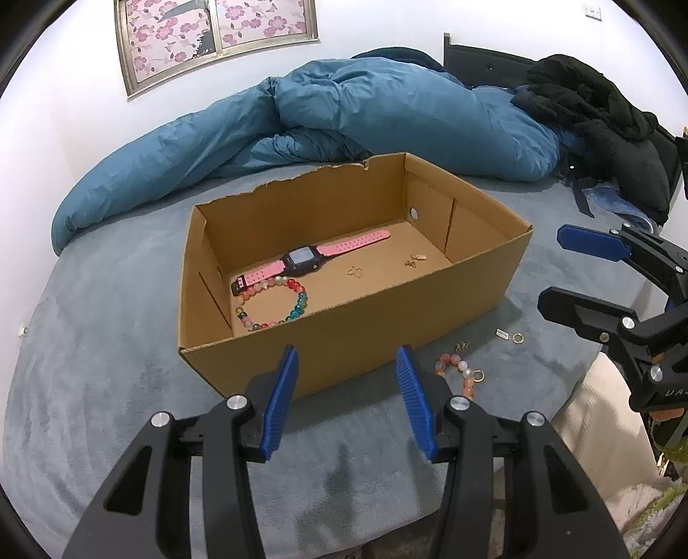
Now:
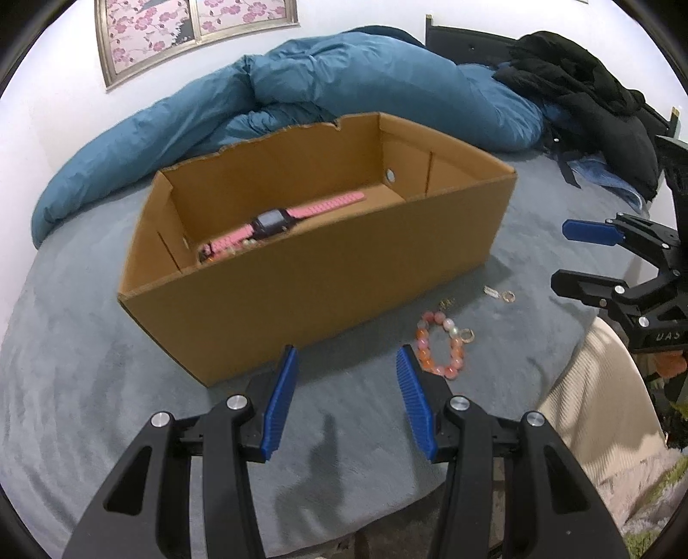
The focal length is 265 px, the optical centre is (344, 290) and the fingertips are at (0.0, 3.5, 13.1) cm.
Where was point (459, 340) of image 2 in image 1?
[470, 380]
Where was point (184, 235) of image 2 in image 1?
[218, 267]
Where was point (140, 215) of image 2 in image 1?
[183, 257]
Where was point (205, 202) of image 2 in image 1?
[238, 236]
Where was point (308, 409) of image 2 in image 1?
[339, 439]
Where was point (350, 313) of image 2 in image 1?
[378, 357]
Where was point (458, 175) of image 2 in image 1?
[478, 223]
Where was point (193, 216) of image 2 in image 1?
[226, 249]
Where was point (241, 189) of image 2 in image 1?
[273, 225]
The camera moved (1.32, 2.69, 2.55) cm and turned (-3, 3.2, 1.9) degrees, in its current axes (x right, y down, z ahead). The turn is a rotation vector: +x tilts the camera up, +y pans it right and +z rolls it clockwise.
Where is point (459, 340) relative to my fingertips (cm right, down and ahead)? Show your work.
Match in image 1: (470, 380)
Lens distortion: too large to triangulate
Estimated depth: about 19.7 cm
Right of the camera: about 9.3 cm
Down from the camera: about 4.1 cm
Offset = (right, down, depth) - fingertips = (9.3, 4.1, 19.7) - (0.0, 3.5, 13.1) = (9.3, 0.6, 6.6) cm
If I closed now, would that point be between the fingertips? no
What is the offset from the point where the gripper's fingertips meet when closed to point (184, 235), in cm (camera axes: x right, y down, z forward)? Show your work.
Match in image 1: (218, 267)
Lens distortion: too large to triangulate
Estimated depth: about 27.5 cm
Right of the camera: about -19.4 cm
Down from the camera: about -6.7 cm
Offset = (right, down, depth) - fingertips = (-19.4, -6.7, 27.5) - (0.0, 3.5, 13.1) = (-19.4, -10.2, 14.4) cm
If I closed now, would that point be between the fingertips? no
